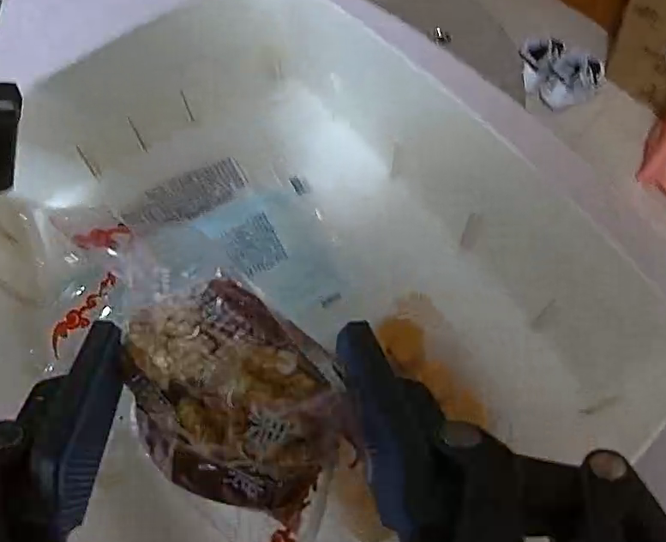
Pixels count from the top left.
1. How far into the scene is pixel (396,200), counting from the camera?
Along the camera's viewing axis, pixel (396,200) is 300 mm out.
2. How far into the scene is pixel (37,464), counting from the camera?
Along the camera's viewing axis, pixel (37,464) is 70 mm out.
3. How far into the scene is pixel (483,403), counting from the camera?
Along the camera's viewing axis, pixel (483,403) is 232 mm out.
